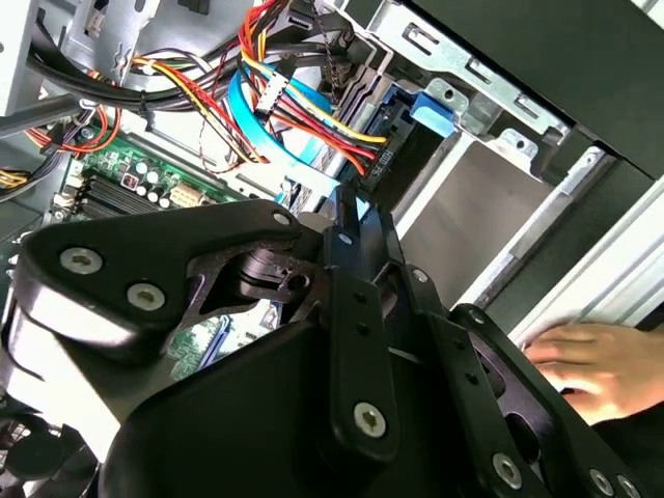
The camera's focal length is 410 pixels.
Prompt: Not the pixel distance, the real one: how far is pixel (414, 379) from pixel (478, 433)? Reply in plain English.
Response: The 3D distance between pixel (414, 379) and pixel (478, 433) comes to 0.018 m.

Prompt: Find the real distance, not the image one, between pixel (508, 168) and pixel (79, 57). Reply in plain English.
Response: The straight-line distance between pixel (508, 168) and pixel (79, 57) is 0.249 m.

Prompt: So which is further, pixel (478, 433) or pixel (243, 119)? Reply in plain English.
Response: Of pixel (478, 433) and pixel (243, 119), the camera is farther from pixel (243, 119).

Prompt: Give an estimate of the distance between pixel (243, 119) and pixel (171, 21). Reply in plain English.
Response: Going straight from pixel (243, 119) to pixel (171, 21) covers 0.171 m.

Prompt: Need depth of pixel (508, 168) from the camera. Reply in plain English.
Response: Pixel (508, 168) sits 0.229 m from the camera.

